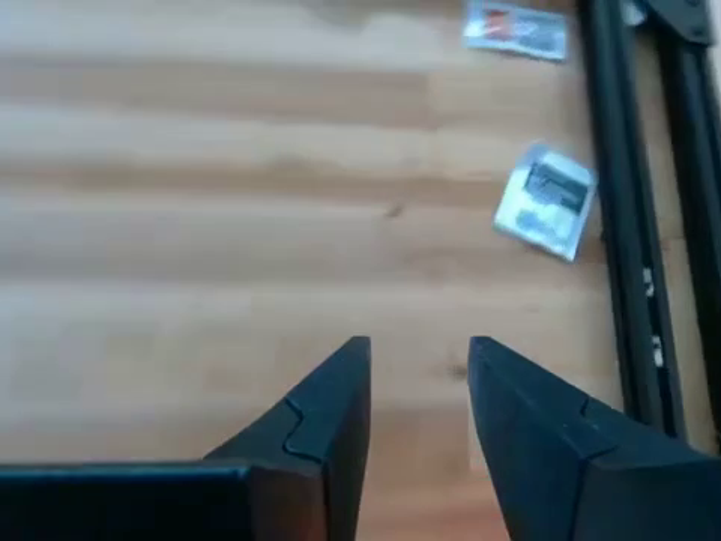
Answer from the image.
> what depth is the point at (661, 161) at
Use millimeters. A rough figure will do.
Approx. 305 mm.
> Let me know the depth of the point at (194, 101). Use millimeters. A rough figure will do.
Approx. 262 mm.
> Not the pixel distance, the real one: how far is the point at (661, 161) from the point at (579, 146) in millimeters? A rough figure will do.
Approx. 58 mm.
